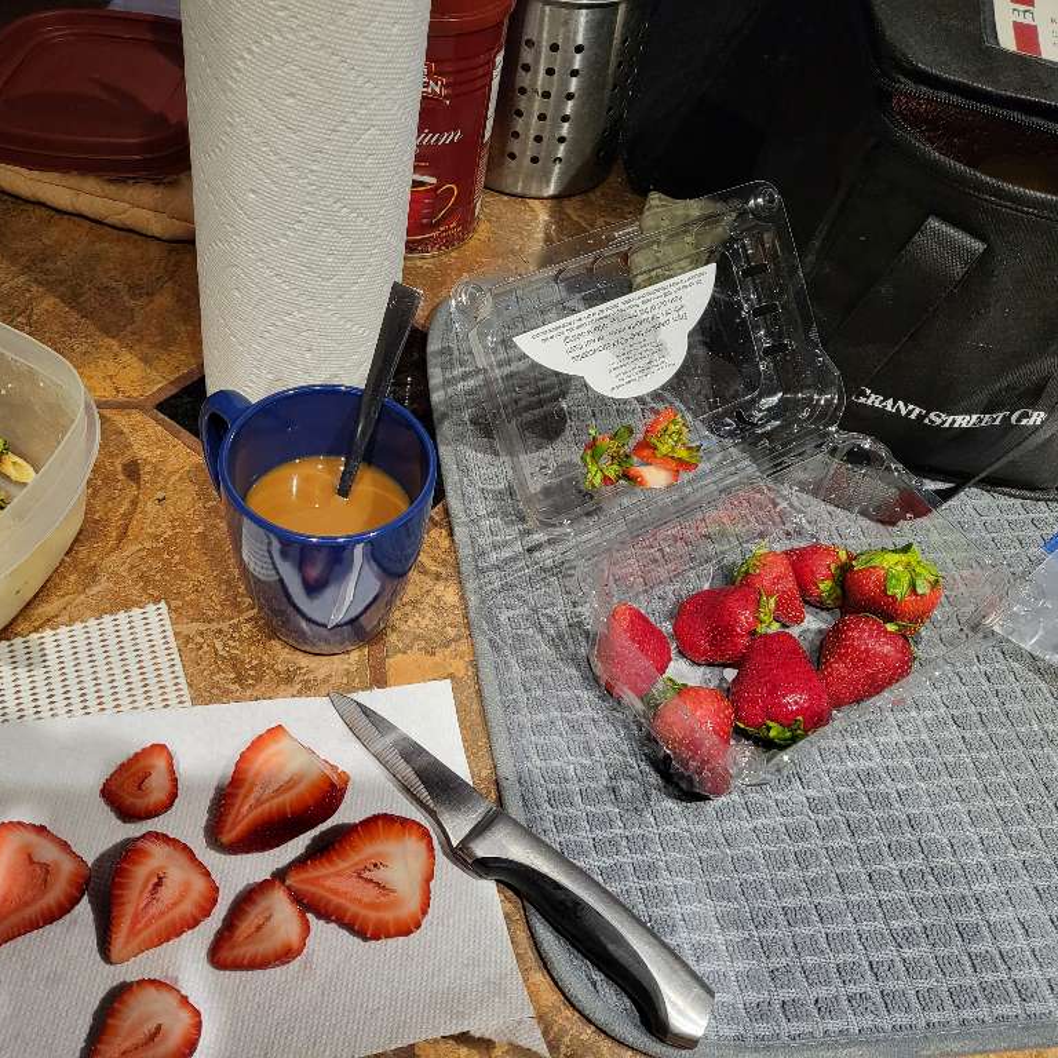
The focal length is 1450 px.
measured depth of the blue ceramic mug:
54 cm
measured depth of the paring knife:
52 cm
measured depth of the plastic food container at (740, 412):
69 cm
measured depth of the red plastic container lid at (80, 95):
78 cm
